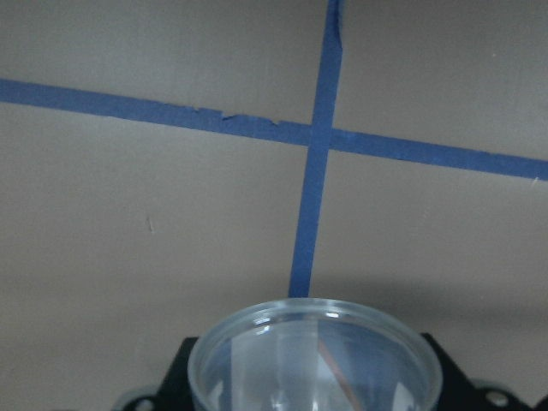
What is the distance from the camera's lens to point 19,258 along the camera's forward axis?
18.1 cm

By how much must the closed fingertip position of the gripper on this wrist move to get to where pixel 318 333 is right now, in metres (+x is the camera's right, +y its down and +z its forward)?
(0.007, -0.002, 0.014)

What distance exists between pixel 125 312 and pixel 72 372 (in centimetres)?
3.9

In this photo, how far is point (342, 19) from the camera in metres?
0.181

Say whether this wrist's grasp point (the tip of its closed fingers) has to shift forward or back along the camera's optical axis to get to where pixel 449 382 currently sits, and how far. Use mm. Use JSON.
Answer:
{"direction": "back", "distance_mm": 46}

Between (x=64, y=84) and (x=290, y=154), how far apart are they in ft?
0.345

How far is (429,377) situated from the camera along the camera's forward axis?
0.427 ft

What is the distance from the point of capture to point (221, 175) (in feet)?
0.606

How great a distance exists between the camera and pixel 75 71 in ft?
0.574

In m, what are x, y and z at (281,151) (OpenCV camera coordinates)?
(0.003, -0.026, 0.186)

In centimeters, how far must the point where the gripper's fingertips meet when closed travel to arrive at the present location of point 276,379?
2.2

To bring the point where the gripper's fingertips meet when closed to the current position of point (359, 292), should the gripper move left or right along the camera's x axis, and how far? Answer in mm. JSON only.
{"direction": "right", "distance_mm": 29}

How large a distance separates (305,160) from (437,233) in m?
0.075

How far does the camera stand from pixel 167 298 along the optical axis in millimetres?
188

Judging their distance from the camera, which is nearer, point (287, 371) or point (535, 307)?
point (287, 371)

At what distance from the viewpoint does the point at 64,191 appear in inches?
7.08

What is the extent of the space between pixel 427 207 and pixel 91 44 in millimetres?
172

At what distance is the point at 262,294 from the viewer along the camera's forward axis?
0.630 feet

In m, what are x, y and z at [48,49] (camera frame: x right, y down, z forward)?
(-0.099, -0.069, 0.173)

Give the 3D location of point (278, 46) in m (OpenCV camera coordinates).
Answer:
(0.002, -0.073, 0.181)

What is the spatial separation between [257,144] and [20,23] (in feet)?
0.376

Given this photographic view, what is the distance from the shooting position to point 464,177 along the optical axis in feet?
0.636

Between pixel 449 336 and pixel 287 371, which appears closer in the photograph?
pixel 287 371

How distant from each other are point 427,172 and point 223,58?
0.110m

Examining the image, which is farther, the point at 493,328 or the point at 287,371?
the point at 493,328
